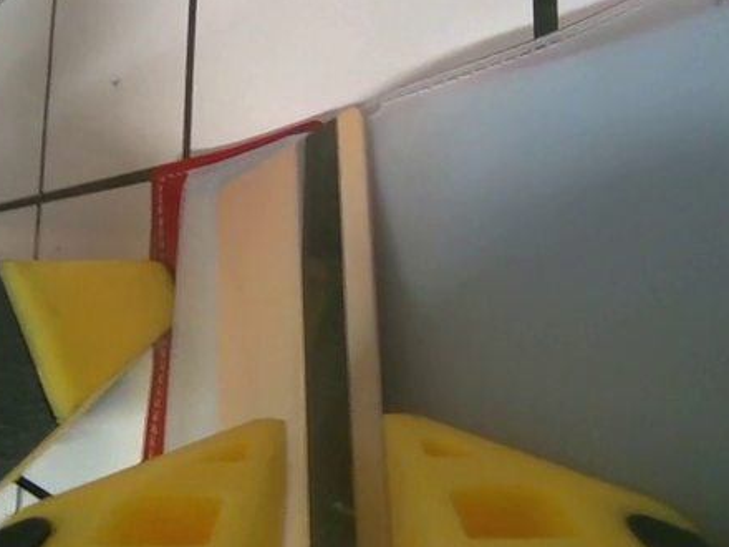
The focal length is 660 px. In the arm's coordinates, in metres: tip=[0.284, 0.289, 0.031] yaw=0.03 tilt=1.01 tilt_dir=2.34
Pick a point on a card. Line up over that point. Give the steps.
Card: pixel (264, 302)
Where the gripper would land: (372, 445)
Offset right in the image: about -0.030 m
Offset up in the image: about 0.024 m
Image right, in the arm's axes = (cos(yaw), sin(yaw)) = (cos(0.03), sin(0.03)) = (1.000, 0.030)
Image up, in the arm's axes = (-sin(yaw), cos(yaw)) = (-0.030, 1.000)
Move = offset right * image right + offset up * image up = -0.030 * (1.000, 0.030) + 0.024 * (-0.030, 1.000) = (-0.031, 0.023) m
New position = tip + move = (0.284, 0.289) + (-0.031, 0.023) = (0.253, 0.312) m
Distance to move = sqrt((-0.031)^2 + 0.023^2) = 0.039 m
Already lined up (within 0.02 m)? 0.039 >= 0.02, so no
